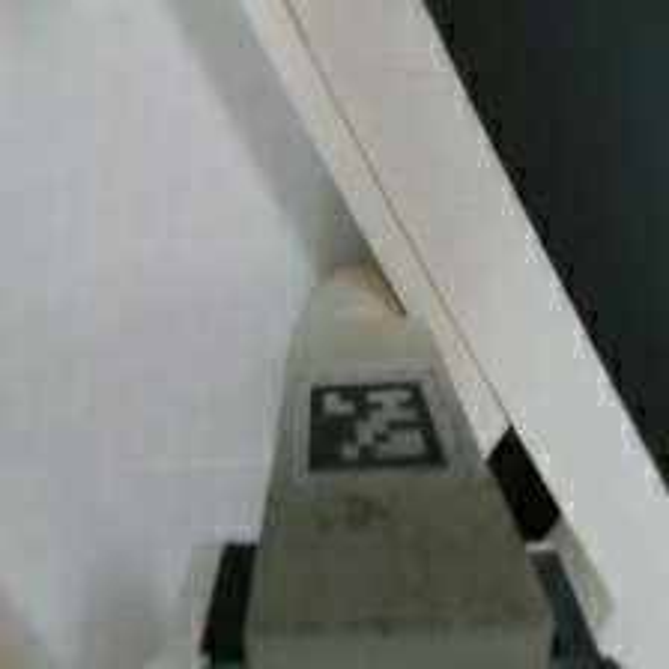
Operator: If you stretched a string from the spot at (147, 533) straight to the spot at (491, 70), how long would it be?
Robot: From the spot at (147, 533) to the spot at (491, 70) it is 12.7 cm.
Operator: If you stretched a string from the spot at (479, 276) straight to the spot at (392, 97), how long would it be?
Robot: From the spot at (479, 276) to the spot at (392, 97) it is 3.1 cm.
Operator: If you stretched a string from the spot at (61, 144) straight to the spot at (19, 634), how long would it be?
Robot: From the spot at (61, 144) to the spot at (19, 634) it is 9.0 cm.
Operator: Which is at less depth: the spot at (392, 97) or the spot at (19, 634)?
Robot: Between the spot at (392, 97) and the spot at (19, 634), the one closer to the camera is the spot at (392, 97).
